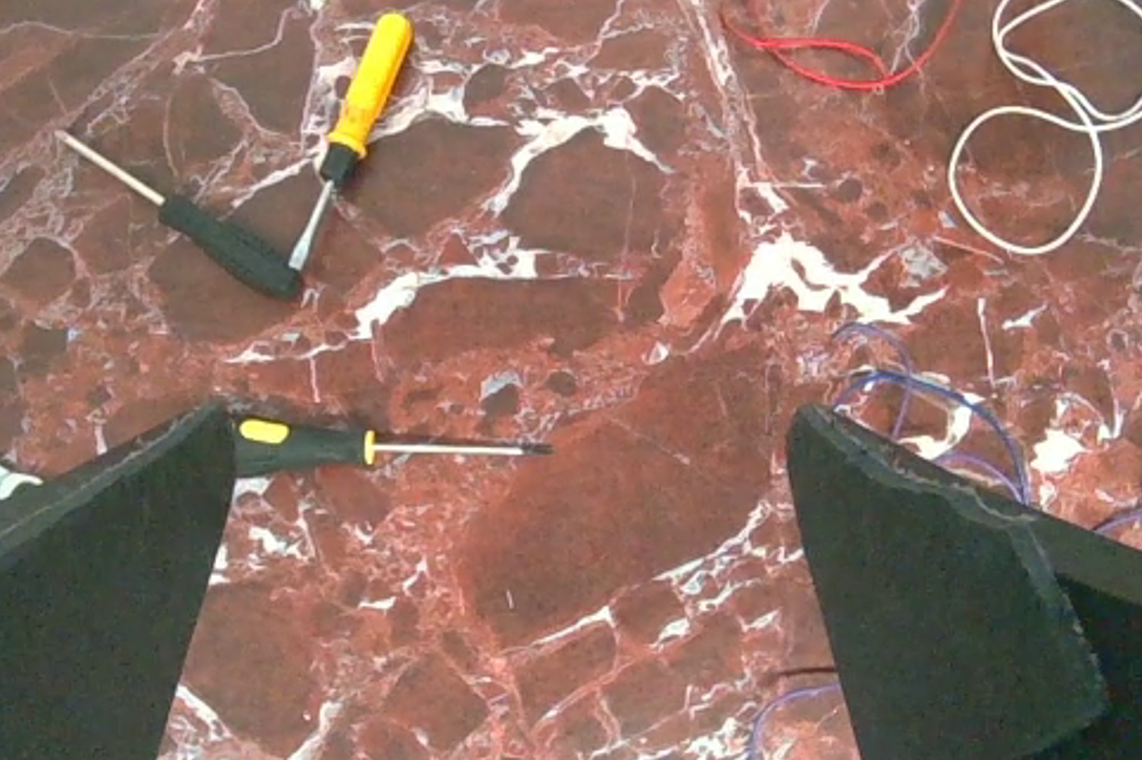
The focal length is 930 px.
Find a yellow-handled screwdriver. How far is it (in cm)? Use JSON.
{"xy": [385, 53], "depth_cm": 42.8}
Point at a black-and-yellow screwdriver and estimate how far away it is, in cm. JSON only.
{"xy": [268, 446], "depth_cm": 37.7}
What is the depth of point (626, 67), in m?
0.435
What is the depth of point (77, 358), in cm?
41.3
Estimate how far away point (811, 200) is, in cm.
41.3
